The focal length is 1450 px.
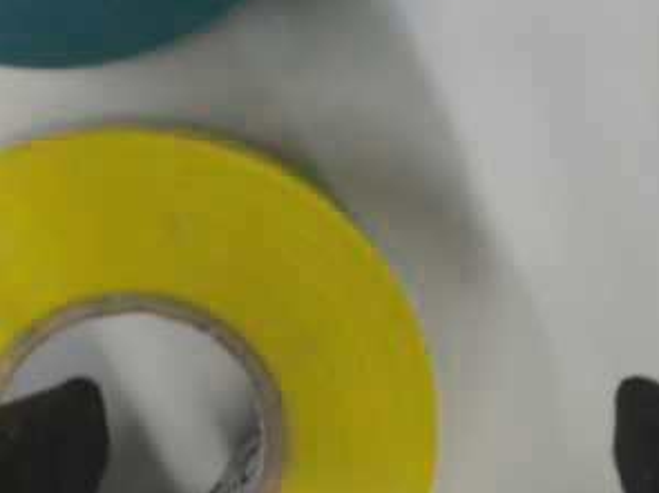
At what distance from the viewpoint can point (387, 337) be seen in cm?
17.7

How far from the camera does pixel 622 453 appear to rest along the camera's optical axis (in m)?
0.154

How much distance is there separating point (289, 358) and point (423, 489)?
24 millimetres

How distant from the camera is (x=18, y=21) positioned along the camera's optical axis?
0.559 feet

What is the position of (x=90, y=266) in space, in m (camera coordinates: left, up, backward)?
(0.028, -0.002, -0.173)

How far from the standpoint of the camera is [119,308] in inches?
6.84

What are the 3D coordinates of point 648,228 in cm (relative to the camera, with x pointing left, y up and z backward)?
(-4.4, 0.2, -19.8)

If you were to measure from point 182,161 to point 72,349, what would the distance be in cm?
3.2

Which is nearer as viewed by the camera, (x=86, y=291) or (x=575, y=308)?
(x=86, y=291)

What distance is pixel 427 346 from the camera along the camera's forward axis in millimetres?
198

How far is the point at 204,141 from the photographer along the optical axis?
17.3 centimetres

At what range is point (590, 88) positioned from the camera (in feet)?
0.641

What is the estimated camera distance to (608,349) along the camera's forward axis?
0.656 ft

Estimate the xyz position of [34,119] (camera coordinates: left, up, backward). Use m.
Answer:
(0.038, 0.016, -0.189)

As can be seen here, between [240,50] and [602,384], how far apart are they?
0.220ft

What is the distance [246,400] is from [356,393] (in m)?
0.019

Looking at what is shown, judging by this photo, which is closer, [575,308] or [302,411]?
[302,411]

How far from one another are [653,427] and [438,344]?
6.0 centimetres

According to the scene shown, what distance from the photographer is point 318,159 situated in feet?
0.634
